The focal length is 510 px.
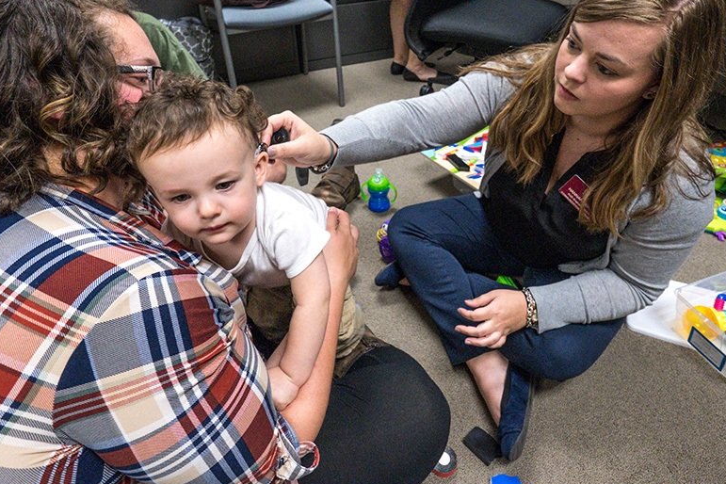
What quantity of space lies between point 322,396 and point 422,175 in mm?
1577

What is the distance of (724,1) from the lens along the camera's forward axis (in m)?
0.93

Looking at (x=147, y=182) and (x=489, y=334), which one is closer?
(x=147, y=182)

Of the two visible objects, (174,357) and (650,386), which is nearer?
(174,357)

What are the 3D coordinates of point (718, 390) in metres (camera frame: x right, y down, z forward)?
(0.95, 0.40, 1.40)

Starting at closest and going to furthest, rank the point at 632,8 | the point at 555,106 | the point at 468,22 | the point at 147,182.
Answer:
the point at 147,182, the point at 632,8, the point at 555,106, the point at 468,22

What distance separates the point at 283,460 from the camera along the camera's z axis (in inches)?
27.2

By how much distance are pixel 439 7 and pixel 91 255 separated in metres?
2.16

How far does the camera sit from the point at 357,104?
289cm

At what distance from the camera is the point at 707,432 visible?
4.28ft

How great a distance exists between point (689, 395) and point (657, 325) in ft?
0.75

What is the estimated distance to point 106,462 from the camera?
22.2 inches

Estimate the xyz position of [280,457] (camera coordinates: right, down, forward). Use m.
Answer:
(-0.11, 0.29, 0.68)

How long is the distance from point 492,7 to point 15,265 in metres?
2.31

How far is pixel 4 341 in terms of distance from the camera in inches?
20.0

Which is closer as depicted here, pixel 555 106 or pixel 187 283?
pixel 187 283

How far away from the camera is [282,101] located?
2.95 meters

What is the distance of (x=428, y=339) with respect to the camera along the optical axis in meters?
1.56

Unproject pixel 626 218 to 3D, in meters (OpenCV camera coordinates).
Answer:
(0.55, -0.05, 1.08)

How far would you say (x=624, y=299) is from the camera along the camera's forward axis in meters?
1.21

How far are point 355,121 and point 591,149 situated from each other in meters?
0.55

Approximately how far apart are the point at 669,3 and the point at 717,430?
40.8 inches

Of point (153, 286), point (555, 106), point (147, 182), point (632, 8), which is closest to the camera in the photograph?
point (153, 286)
